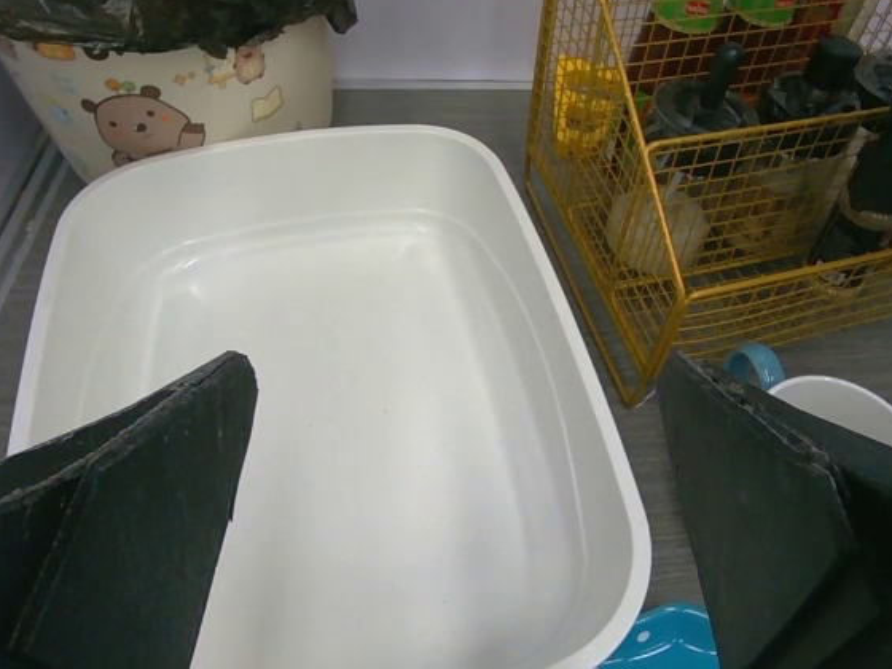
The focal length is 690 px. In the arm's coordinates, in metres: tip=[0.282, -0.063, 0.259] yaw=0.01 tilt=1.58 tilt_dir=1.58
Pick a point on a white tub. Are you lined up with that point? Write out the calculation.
White tub: at (328, 250)
Spot straight below the gripper: (450, 653)
Error right in the image ≈ -0.094 m
Error up in the image ≈ 0.261 m
Image right, in the arm's axes = (cos(yaw), sin(yaw)) = (cos(0.01), sin(0.01)) = (1.000, 0.010)
Image up, in the arm's axes = (-sin(yaw), cos(yaw)) = (-0.010, 1.000)
Move = error right × image right + error up × image up = -0.094 × (1.000, 0.010) + 0.261 × (-0.010, 1.000) = (-0.097, 0.260) m
New position = tip + move = (0.282, -0.063) + (-0.097, 0.260) = (0.185, 0.197) m
Distance to move = √((-0.097)² + 0.260²) = 0.278 m
Lined up (within 0.02 m)? 0.278 ≥ 0.02, so no
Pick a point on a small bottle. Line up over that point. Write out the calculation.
Small bottle: at (760, 3)
Spot straight below the gripper: (450, 653)
Error right in the image ≈ 0.176 m
Error up in the image ≈ 0.316 m
Image right, in the arm's axes = (cos(yaw), sin(yaw)) = (cos(0.01), sin(0.01)) = (1.000, 0.010)
Image up, in the arm's axes = (-sin(yaw), cos(yaw)) = (-0.010, 1.000)
Move = error right × image right + error up × image up = 0.176 × (1.000, 0.010) + 0.316 × (-0.010, 1.000) = (0.173, 0.318) m
New position = tip + move = (0.282, -0.063) + (0.173, 0.318) = (0.455, 0.255) m
Distance to move = √(0.173² + 0.318²) = 0.362 m
Lined up before the move (within 0.02 m)? 0.362 ≥ 0.02, so no
